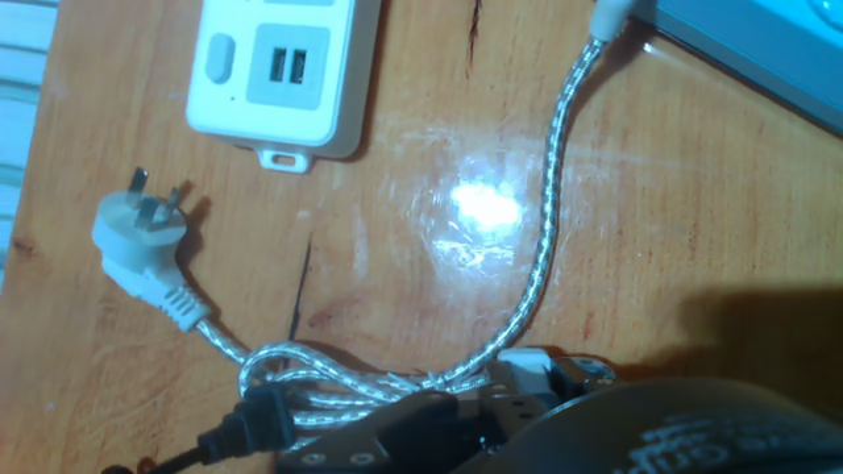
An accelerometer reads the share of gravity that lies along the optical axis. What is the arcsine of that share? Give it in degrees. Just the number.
75
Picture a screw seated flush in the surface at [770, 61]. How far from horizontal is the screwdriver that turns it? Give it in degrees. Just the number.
15
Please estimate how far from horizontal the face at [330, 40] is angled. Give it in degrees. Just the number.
6
